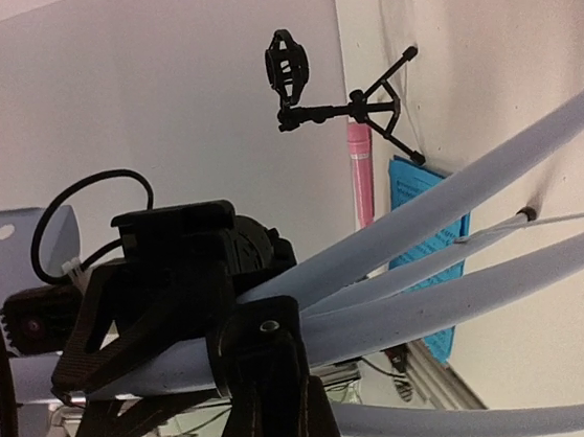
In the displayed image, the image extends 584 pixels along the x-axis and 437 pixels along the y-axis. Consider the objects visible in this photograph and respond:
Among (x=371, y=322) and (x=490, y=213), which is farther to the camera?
(x=490, y=213)

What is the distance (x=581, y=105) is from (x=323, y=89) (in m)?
0.666

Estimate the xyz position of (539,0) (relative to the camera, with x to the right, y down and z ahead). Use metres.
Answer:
(0.227, -0.197, 0.232)

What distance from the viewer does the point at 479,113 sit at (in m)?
0.364

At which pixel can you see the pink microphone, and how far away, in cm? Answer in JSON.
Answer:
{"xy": [361, 170], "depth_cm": 69.0}

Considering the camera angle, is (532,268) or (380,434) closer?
(380,434)

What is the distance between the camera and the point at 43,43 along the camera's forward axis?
57.6 centimetres

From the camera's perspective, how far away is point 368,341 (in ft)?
0.395

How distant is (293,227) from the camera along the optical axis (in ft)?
2.690

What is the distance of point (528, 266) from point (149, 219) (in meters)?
0.177

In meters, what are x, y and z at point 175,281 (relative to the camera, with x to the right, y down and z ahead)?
(-0.045, 0.025, 0.134)

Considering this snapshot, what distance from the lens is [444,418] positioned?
109mm

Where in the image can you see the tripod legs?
(458, 213)

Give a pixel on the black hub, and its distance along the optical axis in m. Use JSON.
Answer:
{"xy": [265, 363], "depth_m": 0.093}

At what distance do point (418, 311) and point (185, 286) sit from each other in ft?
0.284

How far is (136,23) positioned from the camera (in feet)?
2.021

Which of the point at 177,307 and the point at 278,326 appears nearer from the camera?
the point at 278,326

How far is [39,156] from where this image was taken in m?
0.642

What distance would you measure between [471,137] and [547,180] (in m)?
0.123

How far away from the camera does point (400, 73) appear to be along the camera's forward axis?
513mm
